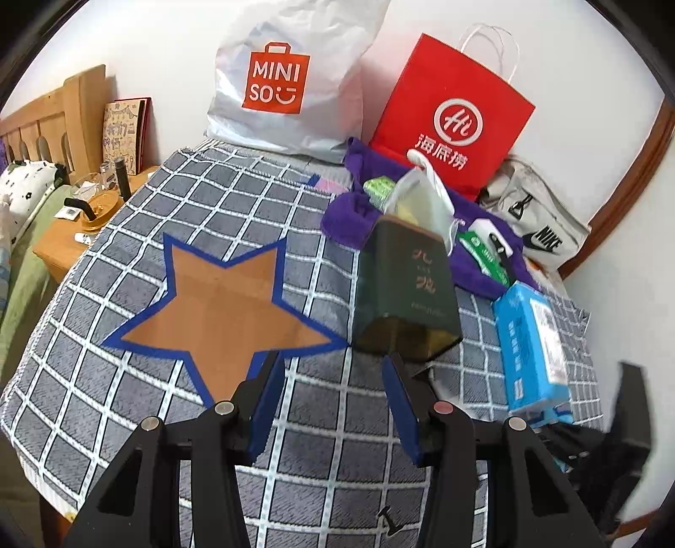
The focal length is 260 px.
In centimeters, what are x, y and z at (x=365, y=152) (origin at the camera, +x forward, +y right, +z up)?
(36.8, 5.1, 22.4)

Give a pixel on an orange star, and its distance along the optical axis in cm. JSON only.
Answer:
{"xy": [224, 304], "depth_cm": 20.2}

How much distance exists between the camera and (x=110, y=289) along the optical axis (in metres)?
0.162

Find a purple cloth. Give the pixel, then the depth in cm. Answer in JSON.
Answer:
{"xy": [367, 207], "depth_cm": 32.5}

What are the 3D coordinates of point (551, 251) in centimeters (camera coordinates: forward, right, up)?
(43.1, 49.9, 9.6)

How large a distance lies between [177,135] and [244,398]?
68.9cm

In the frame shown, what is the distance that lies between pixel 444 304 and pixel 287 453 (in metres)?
0.164

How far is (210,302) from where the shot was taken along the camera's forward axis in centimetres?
19.8

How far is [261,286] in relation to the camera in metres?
0.223

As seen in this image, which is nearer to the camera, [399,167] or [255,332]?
[255,332]

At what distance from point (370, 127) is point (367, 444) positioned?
0.521 metres

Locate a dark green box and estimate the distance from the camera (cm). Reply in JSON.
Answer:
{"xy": [403, 287], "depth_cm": 19.1}

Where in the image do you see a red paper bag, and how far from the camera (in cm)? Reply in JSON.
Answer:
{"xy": [452, 122], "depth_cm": 32.0}

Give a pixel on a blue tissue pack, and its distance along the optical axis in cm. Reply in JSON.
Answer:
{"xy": [532, 346], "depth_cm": 22.4}

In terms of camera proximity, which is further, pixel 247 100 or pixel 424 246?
pixel 247 100

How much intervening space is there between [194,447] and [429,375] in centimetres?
21.6

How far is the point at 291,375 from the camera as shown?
0.618 feet

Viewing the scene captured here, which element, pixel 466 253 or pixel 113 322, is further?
pixel 466 253

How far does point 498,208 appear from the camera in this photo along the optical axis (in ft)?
1.415

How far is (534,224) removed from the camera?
15.91 inches

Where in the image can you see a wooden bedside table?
[72,228]

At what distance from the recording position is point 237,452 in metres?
0.061

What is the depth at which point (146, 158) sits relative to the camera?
518 millimetres
